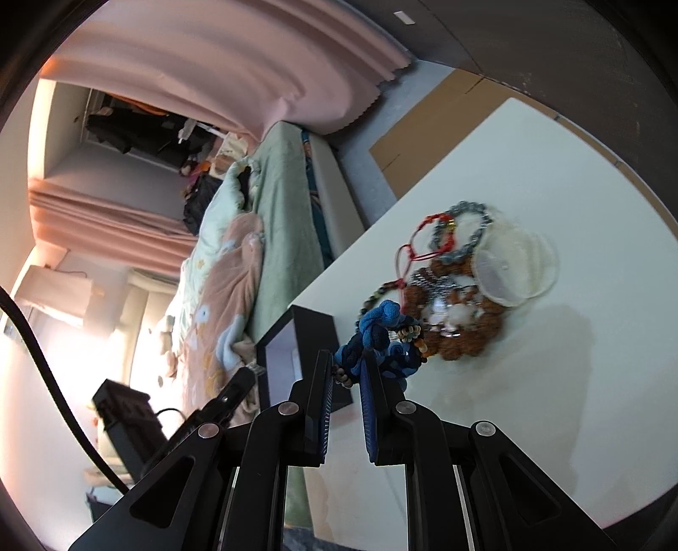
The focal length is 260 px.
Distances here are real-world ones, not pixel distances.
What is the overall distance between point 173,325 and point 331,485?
1.54 meters

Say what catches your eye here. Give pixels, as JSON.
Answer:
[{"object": "blue knotted cord bracelet", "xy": [377, 335]}, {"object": "box", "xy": [297, 352]}]

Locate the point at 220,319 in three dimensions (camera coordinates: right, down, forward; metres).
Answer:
(-0.273, 0.062, 0.540)

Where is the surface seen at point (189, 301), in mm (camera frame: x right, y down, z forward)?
(-743, 48, 1113)

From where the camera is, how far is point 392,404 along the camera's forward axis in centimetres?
8.0

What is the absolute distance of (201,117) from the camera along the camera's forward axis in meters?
1.08

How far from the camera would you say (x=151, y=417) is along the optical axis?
191 mm

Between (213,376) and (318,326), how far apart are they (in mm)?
302

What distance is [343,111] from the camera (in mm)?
1189

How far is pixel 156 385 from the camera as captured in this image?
4.491ft

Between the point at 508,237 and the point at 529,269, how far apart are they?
1.28 inches

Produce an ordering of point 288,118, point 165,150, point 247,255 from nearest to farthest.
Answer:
1. point 247,255
2. point 288,118
3. point 165,150

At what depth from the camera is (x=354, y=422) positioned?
0.24 m

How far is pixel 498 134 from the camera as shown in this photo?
0.613ft

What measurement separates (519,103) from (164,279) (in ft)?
8.99

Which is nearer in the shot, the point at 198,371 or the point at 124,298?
the point at 198,371

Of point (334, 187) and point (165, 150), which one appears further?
point (165, 150)

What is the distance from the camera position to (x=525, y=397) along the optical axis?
0.435ft
